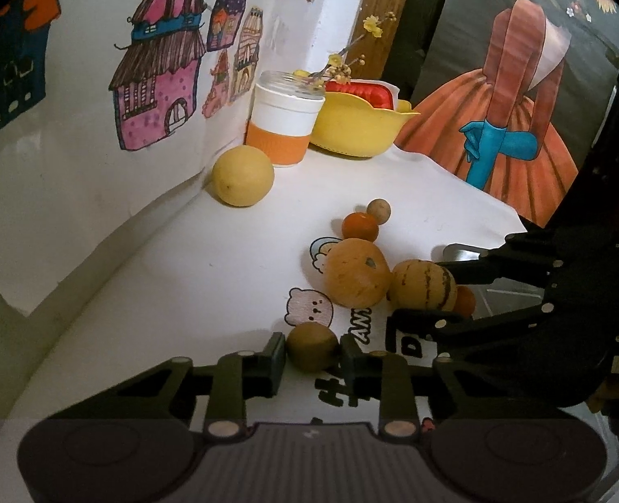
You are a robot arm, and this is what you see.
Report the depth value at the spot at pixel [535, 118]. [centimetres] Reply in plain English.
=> 62.2 centimetres from the camera.
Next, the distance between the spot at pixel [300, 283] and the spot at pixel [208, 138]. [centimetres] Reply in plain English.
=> roughly 14.5 centimetres
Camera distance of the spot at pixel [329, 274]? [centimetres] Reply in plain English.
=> Close to 19.8 centimetres.
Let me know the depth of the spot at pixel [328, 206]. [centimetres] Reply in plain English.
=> I'd say 31.9 centimetres.
